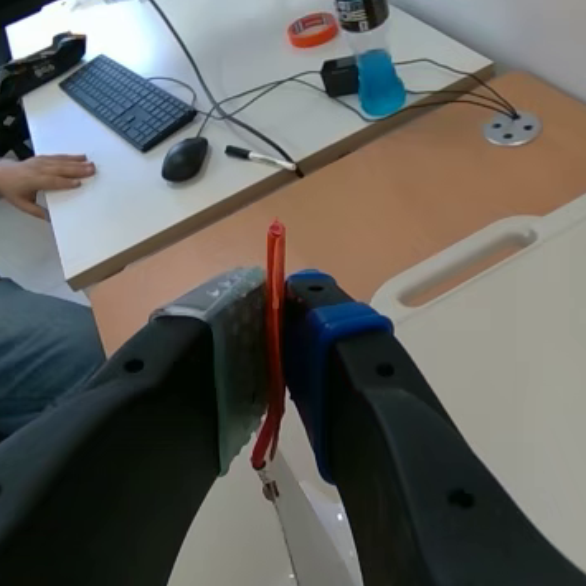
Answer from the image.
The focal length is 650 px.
required jaw opening for the blue solution - 0.061 m
object length the blue solution - 0.092 m
the keyboard depth estimate - 1.111 m
